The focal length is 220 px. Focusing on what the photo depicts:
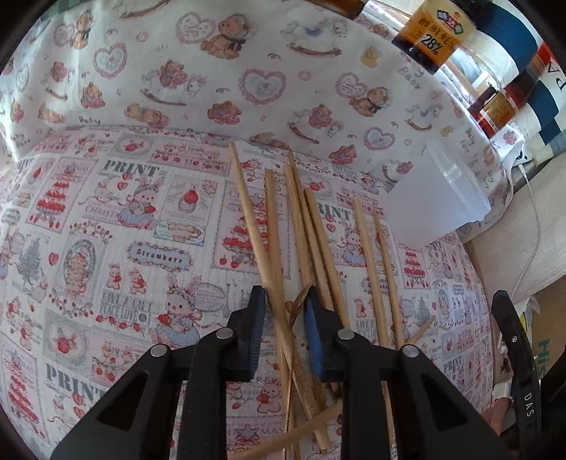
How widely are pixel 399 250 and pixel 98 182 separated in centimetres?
29.0

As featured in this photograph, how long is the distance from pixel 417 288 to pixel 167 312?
226mm

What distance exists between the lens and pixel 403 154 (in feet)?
0.692

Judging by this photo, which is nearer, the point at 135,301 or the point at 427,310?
the point at 135,301

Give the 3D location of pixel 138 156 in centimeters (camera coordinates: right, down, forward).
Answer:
(-12.2, -6.8, 14.7)

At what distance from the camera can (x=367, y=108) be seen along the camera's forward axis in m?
0.164

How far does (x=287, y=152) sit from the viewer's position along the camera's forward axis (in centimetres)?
20.9

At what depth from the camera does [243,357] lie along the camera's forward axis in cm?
6.7

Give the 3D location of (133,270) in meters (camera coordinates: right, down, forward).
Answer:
(-0.092, 0.021, 0.111)

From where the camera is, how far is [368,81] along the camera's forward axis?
13.8 centimetres

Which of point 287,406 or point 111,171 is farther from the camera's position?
point 111,171

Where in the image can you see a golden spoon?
(300, 303)

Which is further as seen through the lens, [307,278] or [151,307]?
[307,278]

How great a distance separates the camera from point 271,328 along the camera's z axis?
0.127 metres

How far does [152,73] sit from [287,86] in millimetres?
110

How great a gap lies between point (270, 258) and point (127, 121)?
0.187 metres

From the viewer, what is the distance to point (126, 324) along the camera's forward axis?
95 millimetres

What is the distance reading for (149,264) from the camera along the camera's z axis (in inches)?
4.59
